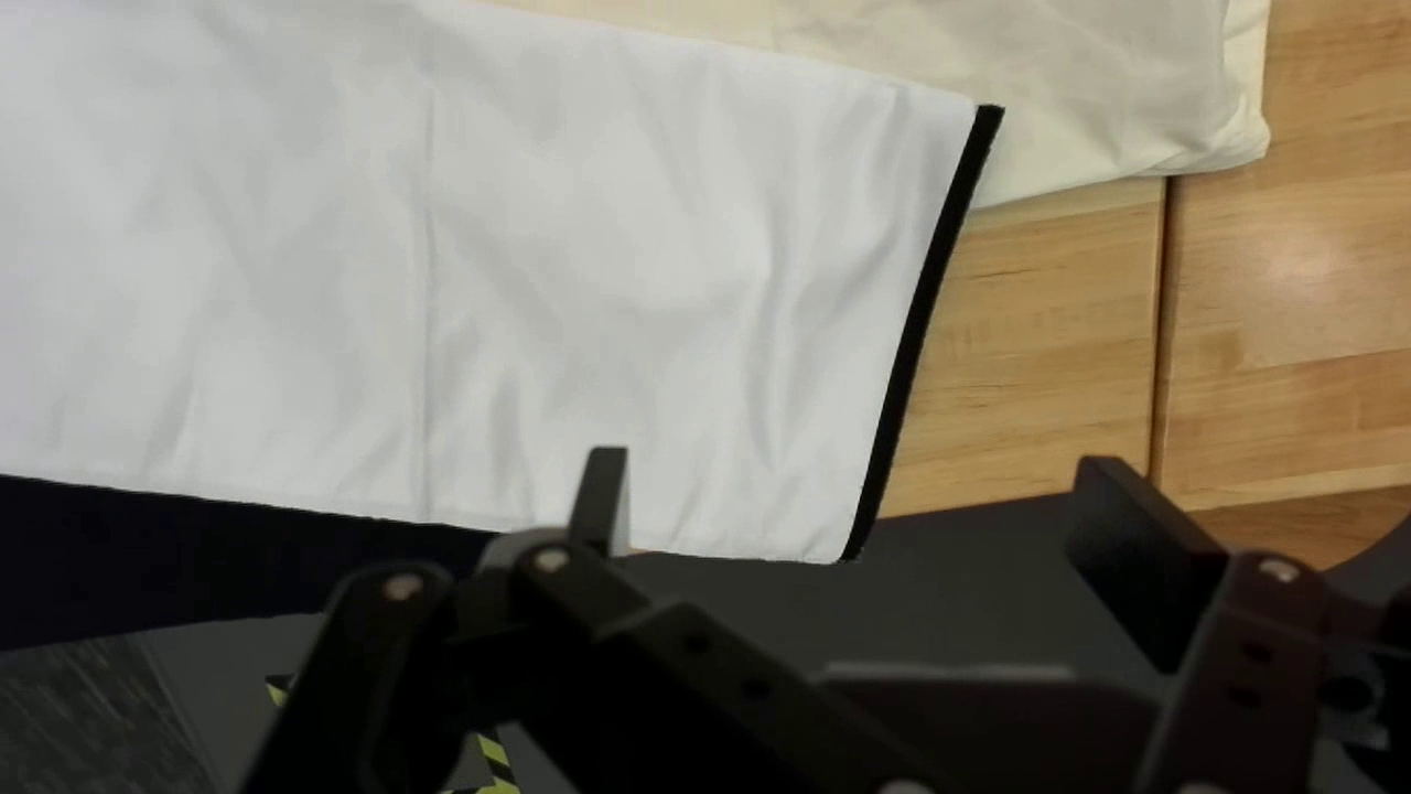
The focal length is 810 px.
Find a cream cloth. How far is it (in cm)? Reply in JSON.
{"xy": [1059, 100], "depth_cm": 40.2}
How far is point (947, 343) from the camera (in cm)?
46.0
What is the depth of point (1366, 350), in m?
0.46
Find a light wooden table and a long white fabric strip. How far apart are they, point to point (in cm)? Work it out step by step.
Light wooden table: at (1036, 353), depth: about 46.3 cm
Long white fabric strip: at (617, 244), depth: about 43.3 cm
Gap in the image plane: about 24.3 cm
Depth gap = 46.3 - 43.3 = 3.0 cm
Straight-line distance = sqrt(gap in the image plane^2 + depth gap^2) = sqrt(24.3^2 + 3.0^2) = 24.5 cm
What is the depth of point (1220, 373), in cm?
46.9
